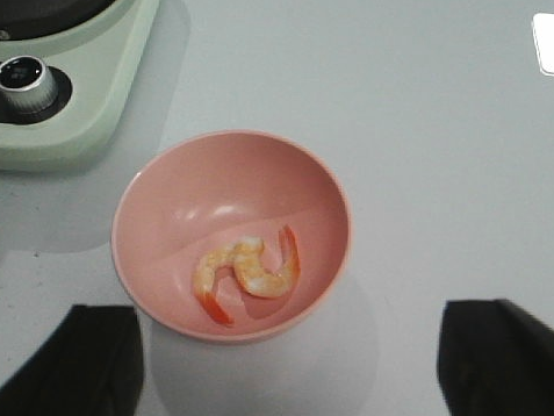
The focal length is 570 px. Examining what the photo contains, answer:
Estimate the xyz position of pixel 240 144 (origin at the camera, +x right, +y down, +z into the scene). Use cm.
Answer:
(-2.3, -4.0, 35.6)

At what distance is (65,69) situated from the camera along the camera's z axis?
38.4 centimetres

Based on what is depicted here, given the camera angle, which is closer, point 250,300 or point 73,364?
point 73,364

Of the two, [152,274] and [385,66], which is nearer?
[152,274]

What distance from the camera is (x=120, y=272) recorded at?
0.304m

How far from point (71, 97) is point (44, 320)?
14.2 centimetres

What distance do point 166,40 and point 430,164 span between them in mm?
243

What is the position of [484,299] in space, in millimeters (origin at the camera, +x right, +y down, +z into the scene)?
(131, 57, 363)

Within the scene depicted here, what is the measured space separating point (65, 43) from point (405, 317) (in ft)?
0.961

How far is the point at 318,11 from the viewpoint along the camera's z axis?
19.90 inches

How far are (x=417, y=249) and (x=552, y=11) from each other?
0.920ft

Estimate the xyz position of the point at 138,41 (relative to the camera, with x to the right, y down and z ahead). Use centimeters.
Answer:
(-10.1, -12.1, 41.4)

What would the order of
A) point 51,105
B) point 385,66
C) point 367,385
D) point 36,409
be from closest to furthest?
point 36,409 → point 367,385 → point 51,105 → point 385,66

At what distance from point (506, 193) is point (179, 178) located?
229mm

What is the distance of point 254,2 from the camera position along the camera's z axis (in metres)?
0.511

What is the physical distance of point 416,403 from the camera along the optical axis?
331 mm

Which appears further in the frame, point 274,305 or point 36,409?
point 274,305

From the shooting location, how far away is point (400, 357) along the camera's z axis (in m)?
0.345

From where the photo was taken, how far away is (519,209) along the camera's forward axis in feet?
1.306

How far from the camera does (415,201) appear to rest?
40.1 centimetres

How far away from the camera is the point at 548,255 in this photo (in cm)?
38.0

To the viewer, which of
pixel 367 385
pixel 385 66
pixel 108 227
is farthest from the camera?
pixel 385 66

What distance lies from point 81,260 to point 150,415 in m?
0.111
